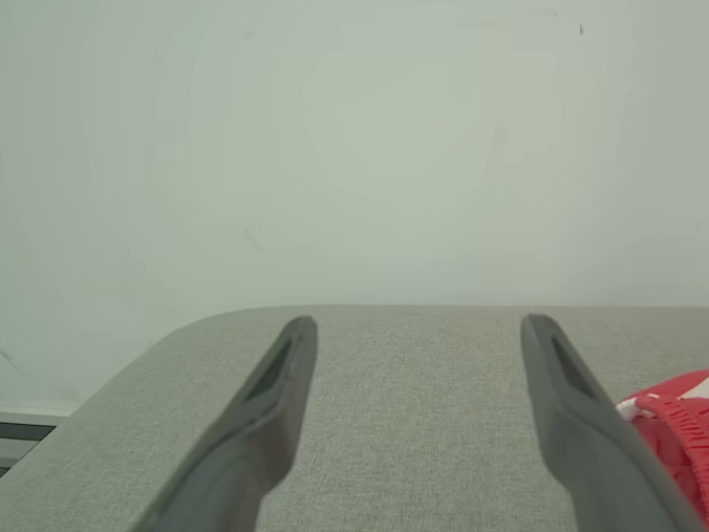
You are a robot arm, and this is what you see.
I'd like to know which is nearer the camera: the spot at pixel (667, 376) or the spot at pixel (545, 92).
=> the spot at pixel (667, 376)
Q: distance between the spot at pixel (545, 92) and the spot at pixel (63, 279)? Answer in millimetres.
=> ~710 mm
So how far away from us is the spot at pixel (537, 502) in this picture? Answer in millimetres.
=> ~242 mm
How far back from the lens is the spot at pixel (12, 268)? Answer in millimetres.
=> ~810 mm
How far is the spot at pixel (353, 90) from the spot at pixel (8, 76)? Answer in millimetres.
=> ~453 mm
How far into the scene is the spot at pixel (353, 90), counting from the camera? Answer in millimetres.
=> ~607 mm
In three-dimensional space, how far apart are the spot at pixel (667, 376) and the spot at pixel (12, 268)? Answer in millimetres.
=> ~876 mm
